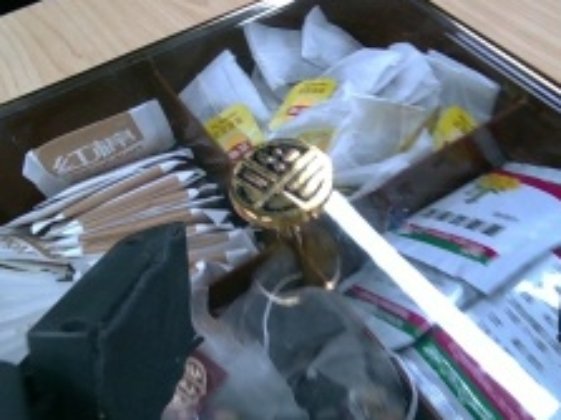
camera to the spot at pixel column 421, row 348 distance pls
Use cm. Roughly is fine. 17 cm
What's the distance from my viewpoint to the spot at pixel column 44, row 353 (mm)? 68 mm
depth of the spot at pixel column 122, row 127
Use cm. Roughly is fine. 25 cm
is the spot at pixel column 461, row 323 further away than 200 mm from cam No
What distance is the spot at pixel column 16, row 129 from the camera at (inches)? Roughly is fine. 10 in
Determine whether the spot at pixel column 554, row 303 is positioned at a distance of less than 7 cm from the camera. No
